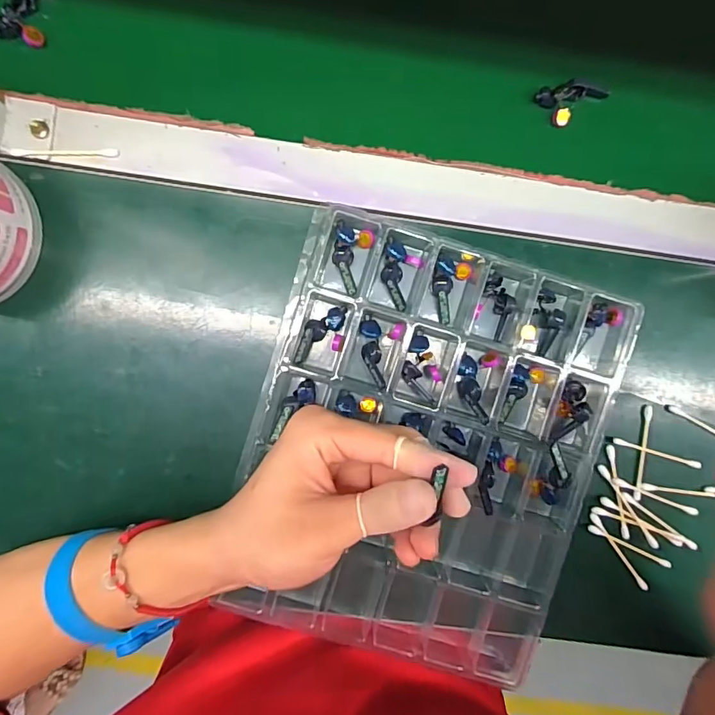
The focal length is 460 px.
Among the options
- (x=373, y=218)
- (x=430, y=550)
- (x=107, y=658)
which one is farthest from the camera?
(x=107, y=658)

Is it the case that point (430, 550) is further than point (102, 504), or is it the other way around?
point (102, 504)

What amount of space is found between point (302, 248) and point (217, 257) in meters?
0.061

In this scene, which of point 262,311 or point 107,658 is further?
point 107,658

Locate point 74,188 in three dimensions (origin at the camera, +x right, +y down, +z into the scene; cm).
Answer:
(-19.8, -11.9, 32.5)

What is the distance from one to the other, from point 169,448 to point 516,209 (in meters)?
0.311

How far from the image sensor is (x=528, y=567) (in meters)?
0.346

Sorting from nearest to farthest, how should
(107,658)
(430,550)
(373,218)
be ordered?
(430,550), (373,218), (107,658)

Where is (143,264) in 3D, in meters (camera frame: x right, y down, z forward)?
(-0.152, -0.066, 0.331)

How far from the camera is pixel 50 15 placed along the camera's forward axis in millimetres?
344

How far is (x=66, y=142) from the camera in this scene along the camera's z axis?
0.326 metres

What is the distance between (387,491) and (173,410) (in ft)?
0.620

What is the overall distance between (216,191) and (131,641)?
291 millimetres

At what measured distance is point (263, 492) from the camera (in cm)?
22.9

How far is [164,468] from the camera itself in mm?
331

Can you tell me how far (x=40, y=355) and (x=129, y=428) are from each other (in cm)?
8.0

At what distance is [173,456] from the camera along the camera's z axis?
0.331m

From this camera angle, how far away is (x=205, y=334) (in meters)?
0.334

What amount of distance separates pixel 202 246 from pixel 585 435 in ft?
1.016

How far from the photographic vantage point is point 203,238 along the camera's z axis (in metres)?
0.330

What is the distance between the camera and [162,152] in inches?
12.98

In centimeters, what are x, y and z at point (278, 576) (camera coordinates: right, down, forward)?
(-3.7, 10.3, 21.8)
